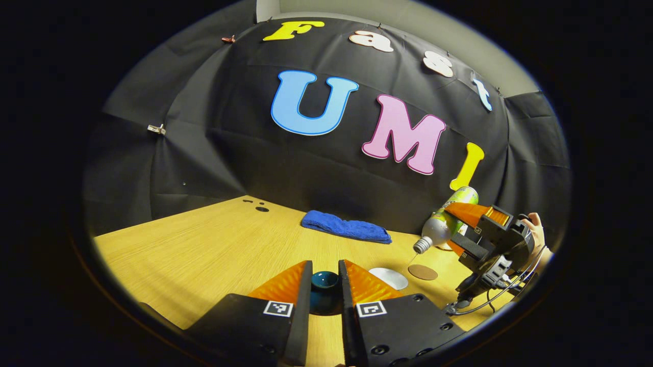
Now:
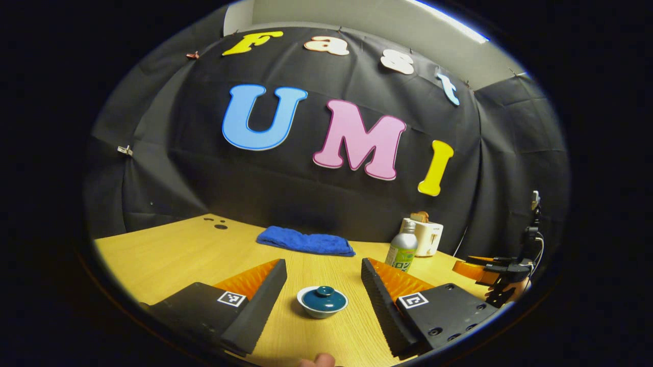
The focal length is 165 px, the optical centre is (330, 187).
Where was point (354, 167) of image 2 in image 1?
[398, 159]
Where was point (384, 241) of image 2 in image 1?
[414, 232]
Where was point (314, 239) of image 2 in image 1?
[353, 225]
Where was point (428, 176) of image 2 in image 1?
[460, 174]
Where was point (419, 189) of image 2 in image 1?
[451, 186]
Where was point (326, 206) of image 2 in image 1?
[368, 195]
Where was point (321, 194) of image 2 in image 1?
[365, 183]
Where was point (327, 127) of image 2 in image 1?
[377, 119]
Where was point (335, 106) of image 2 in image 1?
[384, 101]
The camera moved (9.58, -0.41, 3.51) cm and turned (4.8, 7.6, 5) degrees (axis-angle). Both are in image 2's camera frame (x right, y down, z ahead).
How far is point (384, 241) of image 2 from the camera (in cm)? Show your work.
Same point in image 1: (414, 232)
Lens distortion: too large to triangulate
Depth ≈ 78.4 cm
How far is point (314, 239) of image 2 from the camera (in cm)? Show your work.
Same point in image 1: (353, 225)
Lens distortion: too large to triangulate
Depth ≈ 64.5 cm
